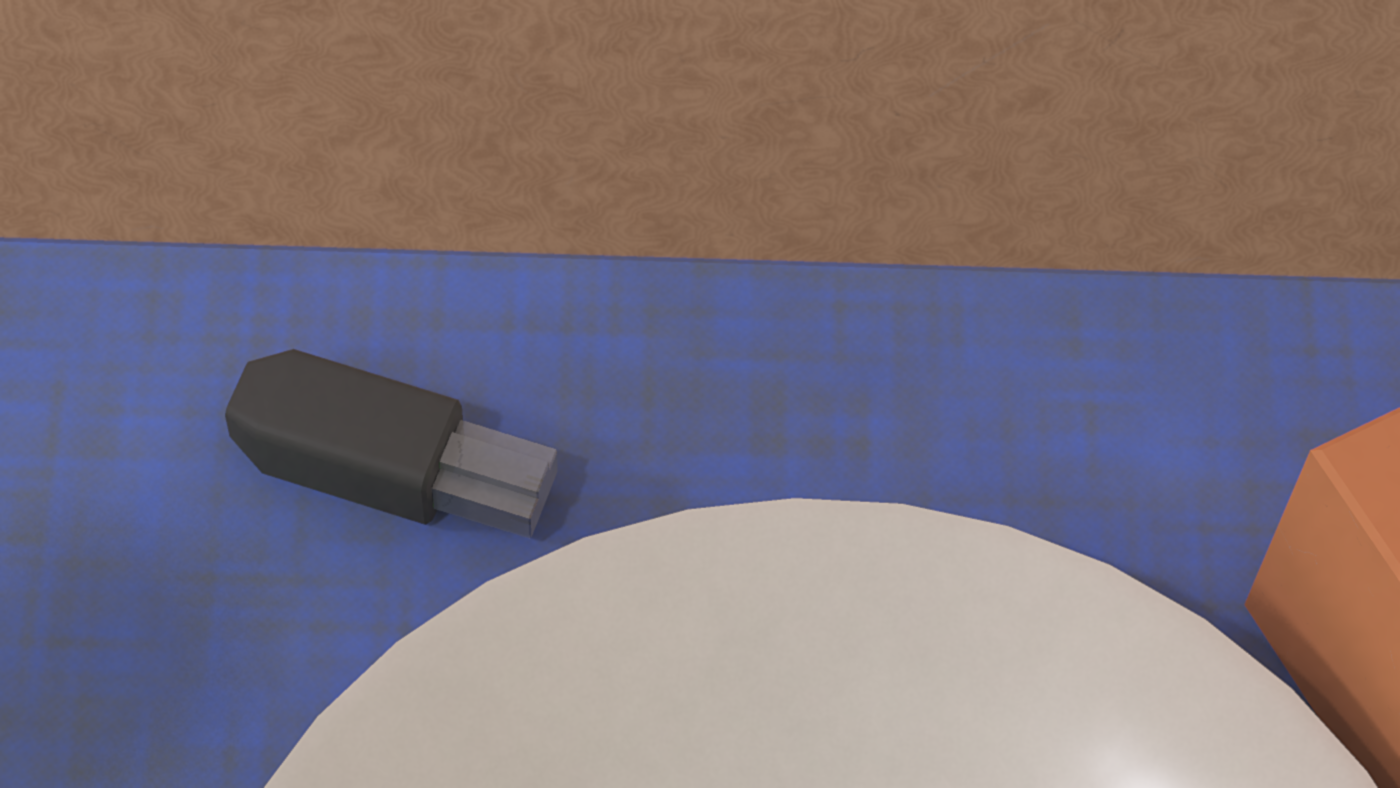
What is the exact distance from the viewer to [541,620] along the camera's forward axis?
1.445 feet

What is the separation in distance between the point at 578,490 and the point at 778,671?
0.045 metres

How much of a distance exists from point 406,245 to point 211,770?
679 mm

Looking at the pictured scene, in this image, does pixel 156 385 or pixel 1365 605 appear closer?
pixel 1365 605

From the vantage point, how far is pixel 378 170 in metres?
1.078

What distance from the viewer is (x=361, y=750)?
43.1 cm

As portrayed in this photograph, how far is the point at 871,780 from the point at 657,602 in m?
0.038

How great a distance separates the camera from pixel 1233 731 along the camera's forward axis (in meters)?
0.437

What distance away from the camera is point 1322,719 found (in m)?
0.456

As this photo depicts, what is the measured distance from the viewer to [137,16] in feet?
3.284

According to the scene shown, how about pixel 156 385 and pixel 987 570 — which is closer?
pixel 987 570

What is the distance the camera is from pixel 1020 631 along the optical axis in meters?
0.445

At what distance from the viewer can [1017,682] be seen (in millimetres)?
445

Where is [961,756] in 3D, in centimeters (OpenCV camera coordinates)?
(3.6, 5.0, 44.6)

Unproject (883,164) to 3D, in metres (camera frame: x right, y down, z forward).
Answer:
(0.060, -0.076, 1.069)

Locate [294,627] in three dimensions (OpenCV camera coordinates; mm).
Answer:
(-58, 33, 461)

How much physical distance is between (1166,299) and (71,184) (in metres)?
0.664

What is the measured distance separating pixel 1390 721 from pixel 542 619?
4.53 inches

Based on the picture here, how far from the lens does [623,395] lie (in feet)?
1.574

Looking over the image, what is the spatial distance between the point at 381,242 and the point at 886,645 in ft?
2.269
